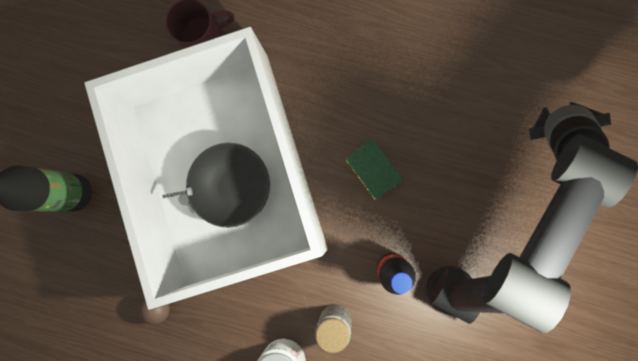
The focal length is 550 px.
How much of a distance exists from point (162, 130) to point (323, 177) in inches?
13.26

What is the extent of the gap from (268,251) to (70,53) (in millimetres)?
576

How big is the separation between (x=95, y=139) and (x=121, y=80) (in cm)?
21.9

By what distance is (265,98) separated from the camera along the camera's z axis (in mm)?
910

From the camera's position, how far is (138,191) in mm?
981

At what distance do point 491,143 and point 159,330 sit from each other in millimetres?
739

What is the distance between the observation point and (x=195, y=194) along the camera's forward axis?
1.045 meters

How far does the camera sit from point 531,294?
0.611 m

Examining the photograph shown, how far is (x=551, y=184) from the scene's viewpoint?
103.3cm

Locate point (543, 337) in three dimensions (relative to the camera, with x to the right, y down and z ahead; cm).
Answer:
(41.7, 29.1, 101.6)

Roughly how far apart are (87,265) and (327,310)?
0.490 m

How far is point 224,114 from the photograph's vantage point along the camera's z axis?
42.70 inches

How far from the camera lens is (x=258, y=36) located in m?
1.093

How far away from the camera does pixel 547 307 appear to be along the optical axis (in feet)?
1.997

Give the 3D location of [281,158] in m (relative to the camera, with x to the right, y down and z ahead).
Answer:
(-0.073, -0.043, 1.071)

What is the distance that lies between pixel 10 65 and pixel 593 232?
3.939ft

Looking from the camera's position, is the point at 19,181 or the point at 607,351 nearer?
the point at 19,181

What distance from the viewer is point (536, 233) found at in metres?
0.655

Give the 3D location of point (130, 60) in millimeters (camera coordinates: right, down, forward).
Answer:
(-382, -243, 1109)

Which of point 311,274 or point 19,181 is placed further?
point 311,274
